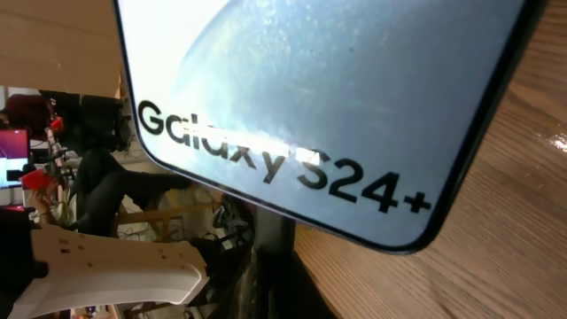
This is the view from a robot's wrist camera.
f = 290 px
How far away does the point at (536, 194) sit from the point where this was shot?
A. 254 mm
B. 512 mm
A
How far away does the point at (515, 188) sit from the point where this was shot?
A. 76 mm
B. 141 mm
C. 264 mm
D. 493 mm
C
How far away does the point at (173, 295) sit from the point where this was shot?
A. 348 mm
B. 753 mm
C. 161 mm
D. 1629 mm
A
